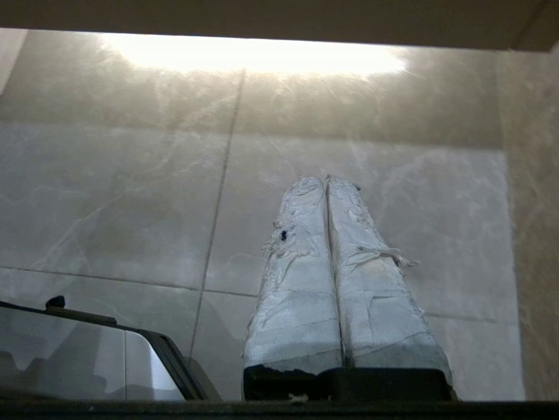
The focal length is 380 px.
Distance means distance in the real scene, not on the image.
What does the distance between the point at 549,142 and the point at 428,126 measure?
23.0cm

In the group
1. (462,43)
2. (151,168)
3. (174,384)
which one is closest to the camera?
(174,384)

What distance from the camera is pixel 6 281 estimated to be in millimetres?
737

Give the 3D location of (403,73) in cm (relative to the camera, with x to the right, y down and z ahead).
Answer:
(27.3, -30.1, 82.2)

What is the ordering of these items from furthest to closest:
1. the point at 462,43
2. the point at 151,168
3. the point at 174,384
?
the point at 151,168 > the point at 462,43 > the point at 174,384

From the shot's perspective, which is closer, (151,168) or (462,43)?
(462,43)

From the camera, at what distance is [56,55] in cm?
92.1

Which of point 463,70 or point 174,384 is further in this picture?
point 463,70

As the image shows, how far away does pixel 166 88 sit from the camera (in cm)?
85.9

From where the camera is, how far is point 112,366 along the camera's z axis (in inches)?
17.29

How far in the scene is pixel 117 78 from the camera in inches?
34.69

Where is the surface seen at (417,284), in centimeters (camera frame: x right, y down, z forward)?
(24.7, 13.3, 66.4)

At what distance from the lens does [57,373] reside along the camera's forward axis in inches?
17.25

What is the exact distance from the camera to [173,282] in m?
0.708

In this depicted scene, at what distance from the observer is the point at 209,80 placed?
33.72 inches

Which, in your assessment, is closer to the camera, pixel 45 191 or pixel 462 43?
pixel 462 43

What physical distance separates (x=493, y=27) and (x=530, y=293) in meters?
0.425

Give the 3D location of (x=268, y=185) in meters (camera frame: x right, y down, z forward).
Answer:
(-0.022, -0.048, 0.756)

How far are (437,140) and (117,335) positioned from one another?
26.13 inches

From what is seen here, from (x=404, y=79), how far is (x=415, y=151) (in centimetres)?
18.2

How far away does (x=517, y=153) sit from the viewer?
681 mm

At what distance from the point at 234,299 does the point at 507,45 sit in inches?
24.27

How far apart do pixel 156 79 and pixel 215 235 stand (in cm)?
40.9
